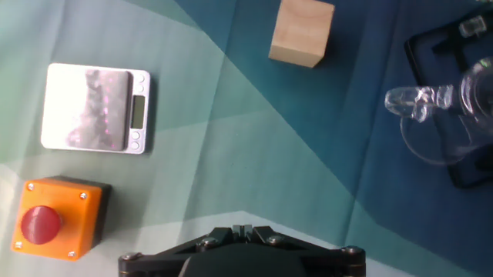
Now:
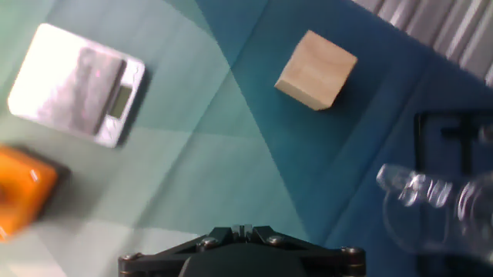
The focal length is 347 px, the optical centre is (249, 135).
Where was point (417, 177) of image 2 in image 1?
[422, 90]
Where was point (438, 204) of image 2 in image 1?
[446, 105]
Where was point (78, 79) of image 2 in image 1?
[94, 102]
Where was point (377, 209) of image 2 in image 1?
[397, 139]
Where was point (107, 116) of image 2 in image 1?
[130, 129]
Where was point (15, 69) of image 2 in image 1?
[37, 113]
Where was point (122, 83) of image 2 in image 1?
[133, 95]
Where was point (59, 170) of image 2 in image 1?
[103, 189]
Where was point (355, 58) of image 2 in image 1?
[332, 6]
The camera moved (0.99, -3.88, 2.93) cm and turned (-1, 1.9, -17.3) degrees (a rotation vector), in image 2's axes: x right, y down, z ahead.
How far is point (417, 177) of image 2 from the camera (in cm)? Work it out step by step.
Same point in image 1: (422, 90)
Lens distortion: small
Corrected for the turn = (422, 90) rotated by (1, -1.9, 17.3) degrees = (415, 136)
Disparity in y = 136 - 177 = -41 px
Pixels from centre = 136 - 135 = 1 px
Depth = (focal length * move down - pixels from centre * move ahead) / disparity = (347 * (-3.88) - 1 * 2.93) / (-41) = (-1346.36 - 2.93) / (-41) = -1349.29 / (-41) = 32.9 cm
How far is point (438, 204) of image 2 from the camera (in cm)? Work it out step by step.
Same point in image 1: (446, 105)
Lens distortion: small
Corrected for the turn = (446, 105) rotated by (1, -1.9, 17.3) degrees = (432, 157)
Disparity in y = 157 - 204 = -47 px
Pixels from centre = 157 - 135 = 22 px
Depth = (focal length * move down - pixels from centre * move ahead) / disparity = (347 * (-3.88) - 22 * 2.93) / (-47) = (-1346.36 - 64.46) / (-47) = -1410.82 / (-47) = 30.0 cm
